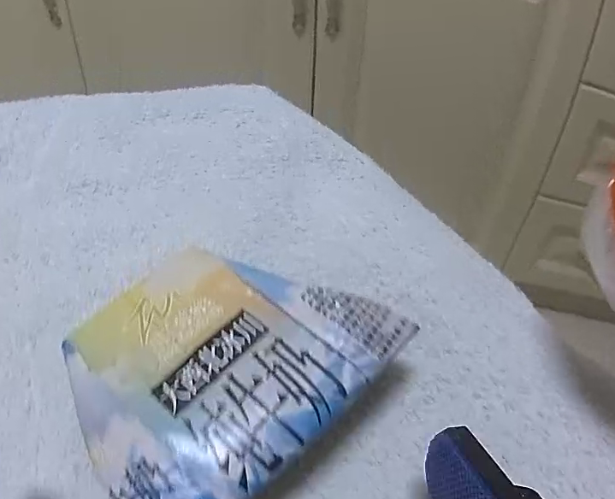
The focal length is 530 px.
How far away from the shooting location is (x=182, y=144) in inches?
9.64

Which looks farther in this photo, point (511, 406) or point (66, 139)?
point (66, 139)

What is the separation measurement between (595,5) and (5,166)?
2.618 feet

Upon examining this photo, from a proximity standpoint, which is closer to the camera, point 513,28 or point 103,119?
point 103,119

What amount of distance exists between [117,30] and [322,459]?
88.9 cm

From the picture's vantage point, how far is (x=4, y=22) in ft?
2.773

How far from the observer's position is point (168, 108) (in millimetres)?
266

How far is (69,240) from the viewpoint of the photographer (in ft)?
0.668

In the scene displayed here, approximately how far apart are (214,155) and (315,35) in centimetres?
64.2

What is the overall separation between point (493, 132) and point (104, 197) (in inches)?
31.10

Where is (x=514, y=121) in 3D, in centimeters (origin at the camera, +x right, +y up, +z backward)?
(35.5, 21.4, -84.8)

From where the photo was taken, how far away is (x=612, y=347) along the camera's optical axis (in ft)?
3.571

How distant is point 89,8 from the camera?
81.5cm

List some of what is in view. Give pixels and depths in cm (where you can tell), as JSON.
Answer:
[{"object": "milk pouch", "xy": [231, 394]}, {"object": "white-clothed table", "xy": [171, 184], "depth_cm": 22.7}]

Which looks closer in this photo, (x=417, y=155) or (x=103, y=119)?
(x=103, y=119)

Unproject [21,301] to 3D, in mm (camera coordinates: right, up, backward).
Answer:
(-107, -19, -182)

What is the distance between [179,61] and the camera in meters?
0.879

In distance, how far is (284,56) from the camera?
0.844 meters
